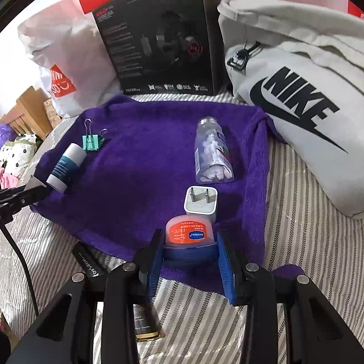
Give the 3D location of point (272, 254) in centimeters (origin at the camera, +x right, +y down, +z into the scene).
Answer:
(8.5, 6.8, 13.6)

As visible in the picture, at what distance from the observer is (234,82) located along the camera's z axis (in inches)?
9.18

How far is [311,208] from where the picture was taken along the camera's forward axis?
149mm

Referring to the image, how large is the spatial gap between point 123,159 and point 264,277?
219 millimetres

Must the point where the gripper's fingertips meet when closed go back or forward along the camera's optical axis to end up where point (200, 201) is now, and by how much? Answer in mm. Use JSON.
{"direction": "forward", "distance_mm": 19}

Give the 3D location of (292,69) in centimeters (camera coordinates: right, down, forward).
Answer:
(11.6, -12.3, 12.7)

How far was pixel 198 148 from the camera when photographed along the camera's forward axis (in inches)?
7.26

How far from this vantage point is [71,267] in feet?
0.538

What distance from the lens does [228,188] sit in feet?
0.578

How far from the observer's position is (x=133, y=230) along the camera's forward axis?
173 millimetres

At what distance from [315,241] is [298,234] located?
2.2 cm

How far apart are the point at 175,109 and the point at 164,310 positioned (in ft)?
0.808

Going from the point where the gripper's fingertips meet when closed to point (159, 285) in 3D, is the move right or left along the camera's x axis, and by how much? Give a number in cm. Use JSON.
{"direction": "left", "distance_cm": 3.0}

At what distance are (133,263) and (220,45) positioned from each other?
314 mm

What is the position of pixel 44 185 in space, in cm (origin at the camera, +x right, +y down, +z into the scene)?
(-18.2, 0.2, 17.4)

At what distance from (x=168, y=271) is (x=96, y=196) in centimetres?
14.0

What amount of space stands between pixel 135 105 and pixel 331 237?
0.324 m

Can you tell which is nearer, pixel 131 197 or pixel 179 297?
pixel 179 297

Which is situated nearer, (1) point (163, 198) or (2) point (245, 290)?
(2) point (245, 290)

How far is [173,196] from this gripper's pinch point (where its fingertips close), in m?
0.066

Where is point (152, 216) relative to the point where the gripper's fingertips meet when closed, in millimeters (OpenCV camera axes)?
(-40, -6, 51)

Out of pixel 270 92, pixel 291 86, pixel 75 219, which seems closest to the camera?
pixel 291 86

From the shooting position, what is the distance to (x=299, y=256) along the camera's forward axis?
0.127m

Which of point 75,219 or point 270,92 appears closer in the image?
point 270,92

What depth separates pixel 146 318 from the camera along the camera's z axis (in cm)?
11.8

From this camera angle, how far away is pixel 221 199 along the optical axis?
0.563 feet

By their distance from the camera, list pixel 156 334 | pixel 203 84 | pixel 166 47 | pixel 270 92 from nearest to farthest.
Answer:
pixel 156 334, pixel 270 92, pixel 166 47, pixel 203 84
